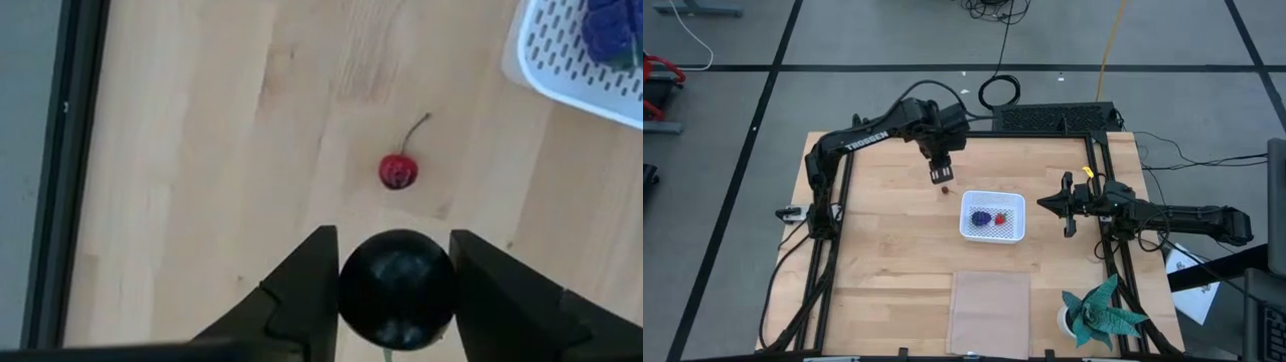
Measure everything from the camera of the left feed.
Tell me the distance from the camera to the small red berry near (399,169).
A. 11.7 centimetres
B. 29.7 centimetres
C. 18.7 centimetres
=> B
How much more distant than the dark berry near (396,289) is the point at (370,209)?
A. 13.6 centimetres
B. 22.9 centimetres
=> B
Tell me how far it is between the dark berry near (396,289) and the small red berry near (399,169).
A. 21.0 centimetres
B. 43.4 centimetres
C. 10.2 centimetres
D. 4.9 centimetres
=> A
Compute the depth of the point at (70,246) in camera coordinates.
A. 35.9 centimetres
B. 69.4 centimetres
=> A
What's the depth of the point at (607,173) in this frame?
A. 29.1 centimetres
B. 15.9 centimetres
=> A
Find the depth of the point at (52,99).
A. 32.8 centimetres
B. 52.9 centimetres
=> A
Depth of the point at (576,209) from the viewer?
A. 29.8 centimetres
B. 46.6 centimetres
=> A
